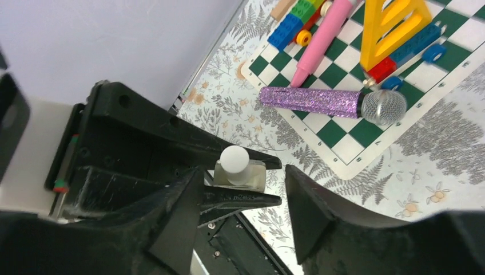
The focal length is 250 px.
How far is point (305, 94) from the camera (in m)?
0.41
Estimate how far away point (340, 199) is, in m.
0.09
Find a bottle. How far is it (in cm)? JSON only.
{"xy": [239, 172], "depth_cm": 13.7}
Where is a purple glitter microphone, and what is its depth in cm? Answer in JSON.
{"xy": [379, 106], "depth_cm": 33.2}
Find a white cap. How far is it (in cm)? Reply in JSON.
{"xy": [234, 156], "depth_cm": 13.5}
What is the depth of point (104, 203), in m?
0.12
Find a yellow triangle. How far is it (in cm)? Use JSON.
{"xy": [381, 20], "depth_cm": 27.9}
